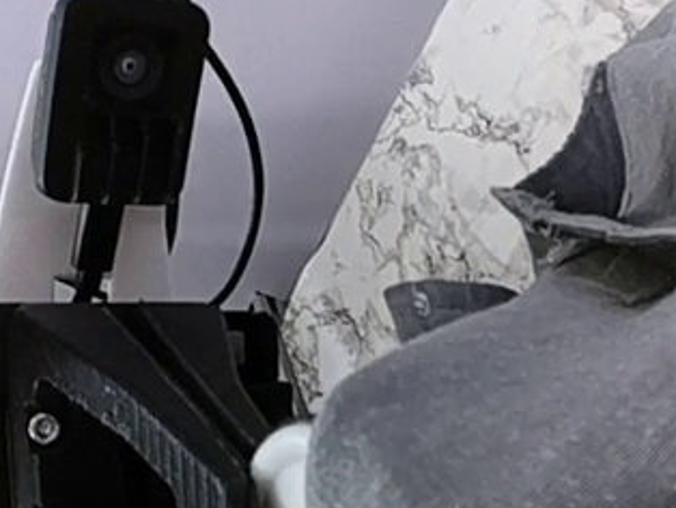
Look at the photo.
What's the distance to the spot at pixel (384, 412) from the camera position? (in centimeters) Don't use digits.
=> nine centimetres
Give me the range from the camera to the spot at pixel (76, 138). (in centimeters) Don't use digits.
=> sixteen centimetres
From the viewpoint of this shot, is the spot at pixel (93, 377) under 30 centimetres away?
=> yes
The spot at pixel (584, 358) is how far from the spot at pixel (384, 412)? (in centimeters) Don't use digits.
=> three centimetres
Next, the distance between the spot at pixel (93, 377) and the spot at pixel (556, 412). (in centimeters) Don't use digits.
=> eight centimetres
Where along the depth axis is the spot at pixel (556, 412), counting from the camera? (in centimeters) Don't use digits.
=> nine centimetres
Looking at this photo, what's the depth of the spot at pixel (584, 358)? (in centimeters) Don't use digits.
=> ten centimetres
Which is nearest the camera out of the spot at pixel (519, 72) and the spot at pixel (268, 134)?
=> the spot at pixel (519, 72)
